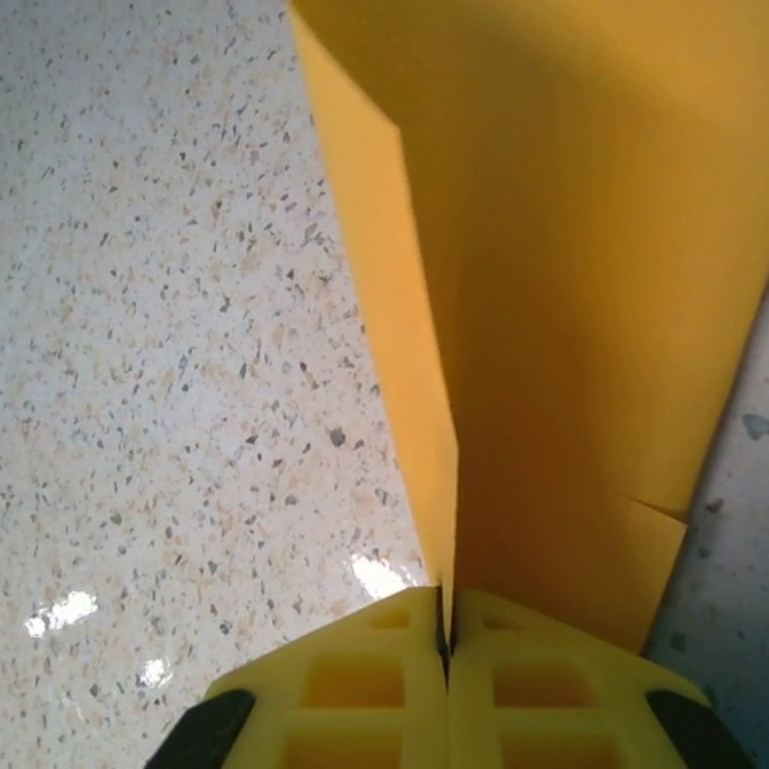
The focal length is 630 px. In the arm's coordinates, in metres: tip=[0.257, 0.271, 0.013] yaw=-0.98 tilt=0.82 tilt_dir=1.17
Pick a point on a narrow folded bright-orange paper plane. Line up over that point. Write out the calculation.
Narrow folded bright-orange paper plane: at (599, 290)
Going straight down, the gripper lands at: (470, 618)
Error right in the picture ≈ 0.026 m
Error up in the picture ≈ 0.046 m
Picture right, in the arm's axes = (cos(yaw), sin(yaw)) = (cos(-0.98), sin(-0.98)) = (0.557, -0.830)
Picture up, in the arm's axes = (-sin(yaw), cos(yaw)) = (0.830, 0.557)
Move = error right × picture right + error up × picture up = 0.026 × (0.557, -0.830) + 0.046 × (0.830, 0.557) = (0.053, 0.004) m
Target = tip + move = (0.257, 0.271) + (0.053, 0.004) = (0.310, 0.275) m
Length of the move = √(0.053² + 0.004²) = 0.053 m
Lined up before moving (within 0.02 m)? 0.053 ≥ 0.02, so no
